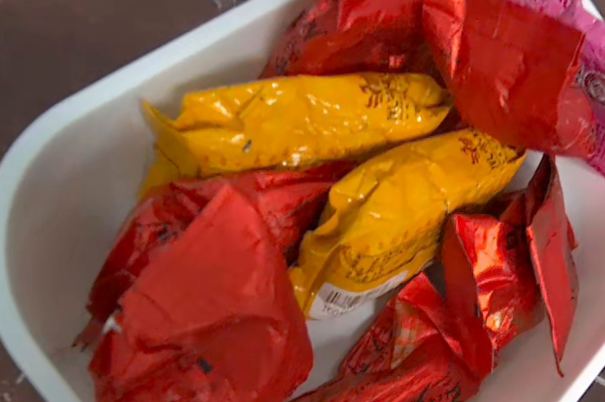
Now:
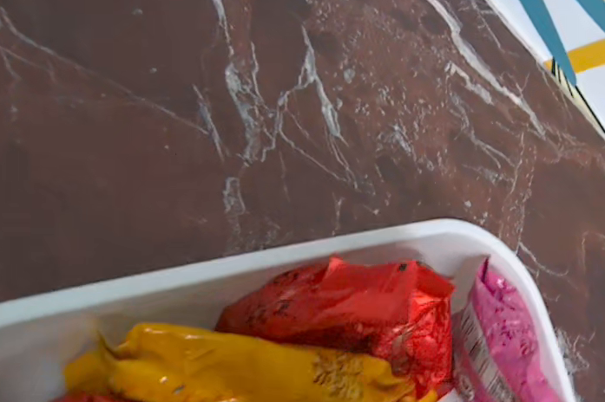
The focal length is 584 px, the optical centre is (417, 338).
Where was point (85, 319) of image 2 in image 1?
[133, 106]
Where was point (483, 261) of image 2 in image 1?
out of view
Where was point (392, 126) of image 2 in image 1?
out of view
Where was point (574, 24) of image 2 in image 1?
out of view
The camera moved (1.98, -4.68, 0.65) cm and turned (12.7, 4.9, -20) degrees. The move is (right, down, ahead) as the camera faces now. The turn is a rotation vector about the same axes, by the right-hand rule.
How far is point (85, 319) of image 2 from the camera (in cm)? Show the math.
Same point in image 1: (133, 106)
Lens distortion: small, but non-square pixels can throw off triangulation
Depth ≈ 16.7 cm
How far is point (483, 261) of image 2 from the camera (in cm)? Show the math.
Same point in image 1: out of view, so can't triangulate
Depth ≈ 25.4 cm
